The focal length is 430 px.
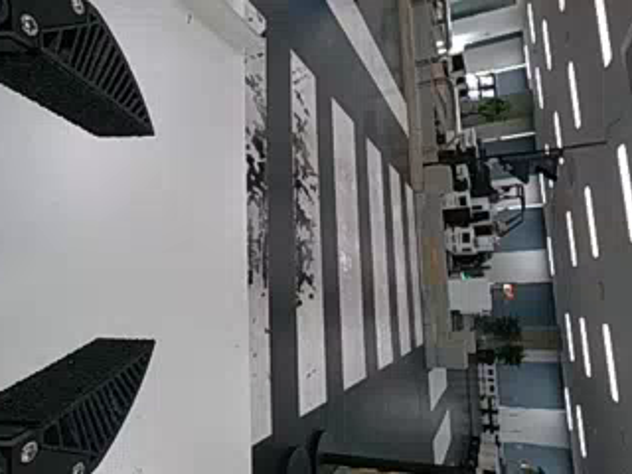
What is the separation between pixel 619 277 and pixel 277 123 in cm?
608.7

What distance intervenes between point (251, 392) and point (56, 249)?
178.0 cm

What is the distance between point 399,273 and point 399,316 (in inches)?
20.47

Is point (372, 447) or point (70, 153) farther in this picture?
point (372, 447)

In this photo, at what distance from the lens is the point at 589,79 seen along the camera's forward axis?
22.436 feet

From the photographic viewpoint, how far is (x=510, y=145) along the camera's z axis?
13719mm

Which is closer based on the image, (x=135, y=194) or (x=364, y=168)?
(x=135, y=194)

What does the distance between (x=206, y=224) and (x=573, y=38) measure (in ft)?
29.892

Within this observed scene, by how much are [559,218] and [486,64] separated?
5537mm

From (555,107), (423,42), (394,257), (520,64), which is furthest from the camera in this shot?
(520,64)

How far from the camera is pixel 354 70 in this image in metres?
4.093

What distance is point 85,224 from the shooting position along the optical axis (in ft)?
1.305

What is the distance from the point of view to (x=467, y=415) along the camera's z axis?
10.841 metres

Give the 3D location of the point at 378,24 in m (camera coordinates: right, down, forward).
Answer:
(0.765, -2.628, 5.293)

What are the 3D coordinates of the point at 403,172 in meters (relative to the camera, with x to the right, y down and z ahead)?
(1.210, -0.890, 5.971)

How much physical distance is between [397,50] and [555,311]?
10.646m

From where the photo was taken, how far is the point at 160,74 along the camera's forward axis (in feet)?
1.683

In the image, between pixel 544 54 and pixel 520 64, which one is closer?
pixel 544 54

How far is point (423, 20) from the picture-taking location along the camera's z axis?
25.803 feet

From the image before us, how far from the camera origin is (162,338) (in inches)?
18.74

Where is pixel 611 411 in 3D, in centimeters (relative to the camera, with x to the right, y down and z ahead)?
(510.8, 303.1, 754.0)

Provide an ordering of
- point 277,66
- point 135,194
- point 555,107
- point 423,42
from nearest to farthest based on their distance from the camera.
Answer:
point 135,194 → point 277,66 → point 423,42 → point 555,107

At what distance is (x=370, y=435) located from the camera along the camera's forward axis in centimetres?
358.7
